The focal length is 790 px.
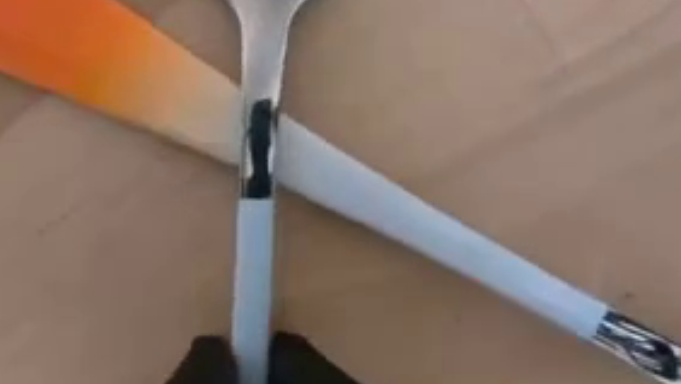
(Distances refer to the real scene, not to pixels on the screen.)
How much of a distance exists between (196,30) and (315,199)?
0.080 ft

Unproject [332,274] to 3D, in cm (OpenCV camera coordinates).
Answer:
(-0.1, 1.0, 9.7)

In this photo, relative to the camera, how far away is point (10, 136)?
9.1cm

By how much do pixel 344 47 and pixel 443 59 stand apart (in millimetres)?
11

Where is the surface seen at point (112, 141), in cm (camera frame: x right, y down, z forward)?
(-2.8, -0.6, 9.2)

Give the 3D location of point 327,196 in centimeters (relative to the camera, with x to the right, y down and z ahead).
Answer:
(-0.2, 0.1, 9.5)

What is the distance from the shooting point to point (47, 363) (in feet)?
0.31

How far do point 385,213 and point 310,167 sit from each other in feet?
0.03

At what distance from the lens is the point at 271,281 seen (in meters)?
0.10

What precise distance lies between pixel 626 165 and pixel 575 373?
1.01 inches

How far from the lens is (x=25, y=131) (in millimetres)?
91

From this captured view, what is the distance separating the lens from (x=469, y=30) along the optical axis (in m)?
0.10

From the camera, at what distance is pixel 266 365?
0.318 ft

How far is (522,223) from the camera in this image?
9.9 cm

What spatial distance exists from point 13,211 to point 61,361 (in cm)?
2.0

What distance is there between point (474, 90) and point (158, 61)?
0.121 feet

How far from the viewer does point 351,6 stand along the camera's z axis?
9.3 centimetres

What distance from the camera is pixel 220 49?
0.301 feet
